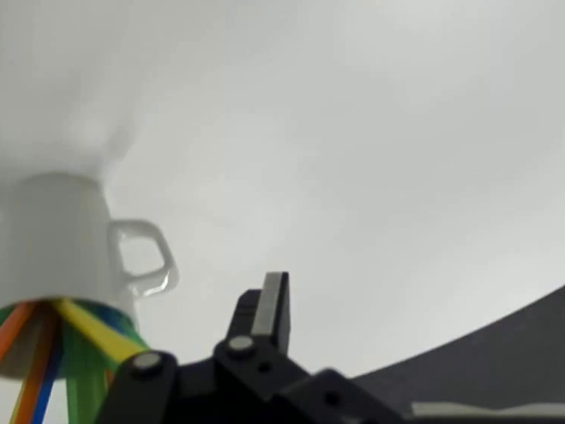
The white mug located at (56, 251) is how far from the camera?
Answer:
Approximately 11.7 in.
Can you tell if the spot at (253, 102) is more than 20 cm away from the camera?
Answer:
yes
